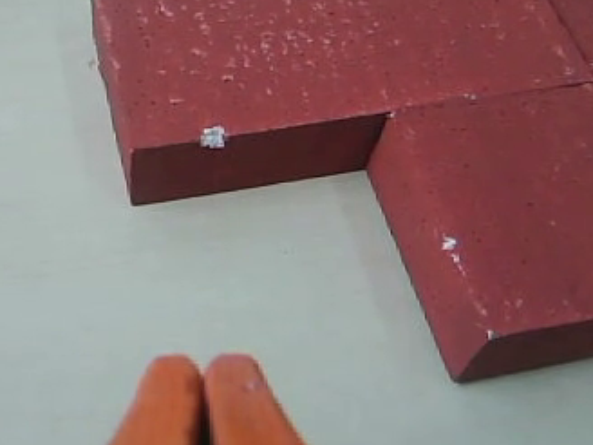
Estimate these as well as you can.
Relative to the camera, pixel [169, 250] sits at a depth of 427 millimetres.
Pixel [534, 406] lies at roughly 419 millimetres from the camera.
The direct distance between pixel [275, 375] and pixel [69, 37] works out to 223 millimetres.
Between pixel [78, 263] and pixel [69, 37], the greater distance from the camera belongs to pixel [69, 37].
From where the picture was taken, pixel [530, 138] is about 433 millimetres away.
